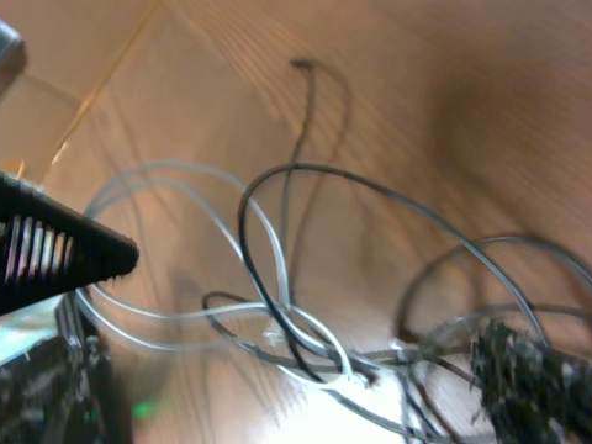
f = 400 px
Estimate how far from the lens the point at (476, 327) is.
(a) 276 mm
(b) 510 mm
(a)
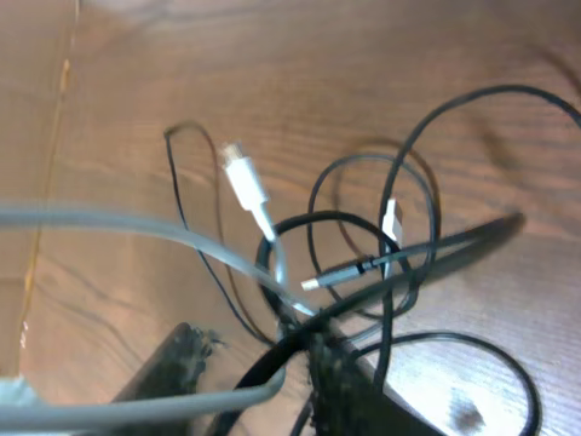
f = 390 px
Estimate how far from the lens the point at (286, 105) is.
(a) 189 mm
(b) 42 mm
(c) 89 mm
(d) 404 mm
(d)
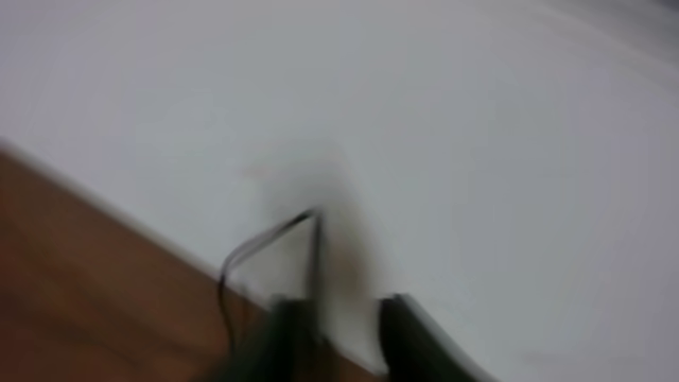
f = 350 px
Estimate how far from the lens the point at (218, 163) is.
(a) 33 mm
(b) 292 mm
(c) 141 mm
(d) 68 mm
(b)
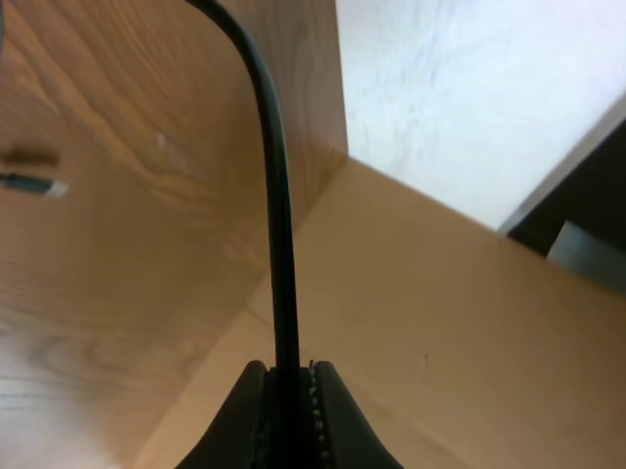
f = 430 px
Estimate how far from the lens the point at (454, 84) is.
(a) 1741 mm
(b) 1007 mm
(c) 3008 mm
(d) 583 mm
(d)
